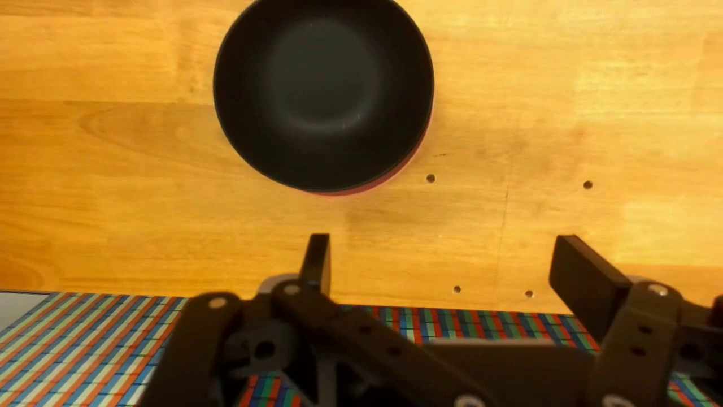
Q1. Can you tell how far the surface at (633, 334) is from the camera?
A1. Its depth is about 9.0 centimeters.

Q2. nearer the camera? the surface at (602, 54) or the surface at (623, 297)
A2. The surface at (623, 297) is nearer.

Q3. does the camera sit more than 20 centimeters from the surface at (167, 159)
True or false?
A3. True.

